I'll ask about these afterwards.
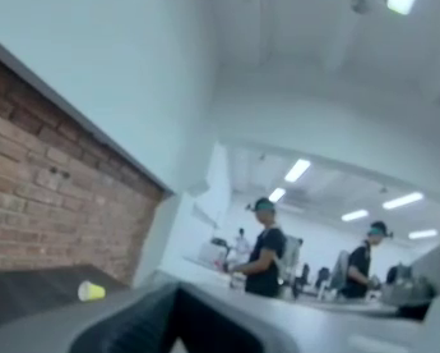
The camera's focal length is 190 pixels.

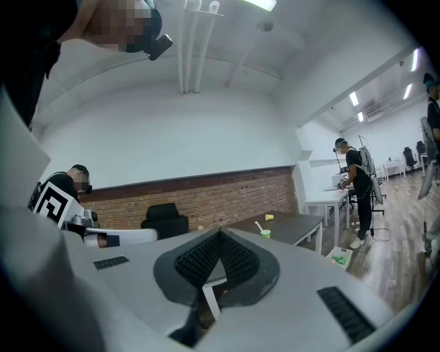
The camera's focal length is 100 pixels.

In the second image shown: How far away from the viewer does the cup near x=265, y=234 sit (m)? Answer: 0.66 m
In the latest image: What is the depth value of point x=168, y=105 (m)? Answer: 1.20 m
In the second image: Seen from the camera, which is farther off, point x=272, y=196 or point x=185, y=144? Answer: point x=272, y=196
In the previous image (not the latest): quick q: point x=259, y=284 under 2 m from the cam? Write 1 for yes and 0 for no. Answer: 1
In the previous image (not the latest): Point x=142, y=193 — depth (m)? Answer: 1.33 m
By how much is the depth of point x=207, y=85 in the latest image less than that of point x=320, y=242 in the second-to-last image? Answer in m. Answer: 4.75 m
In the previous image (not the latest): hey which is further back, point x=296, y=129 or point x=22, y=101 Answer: point x=296, y=129
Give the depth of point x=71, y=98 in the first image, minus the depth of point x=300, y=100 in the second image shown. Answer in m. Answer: -0.83 m
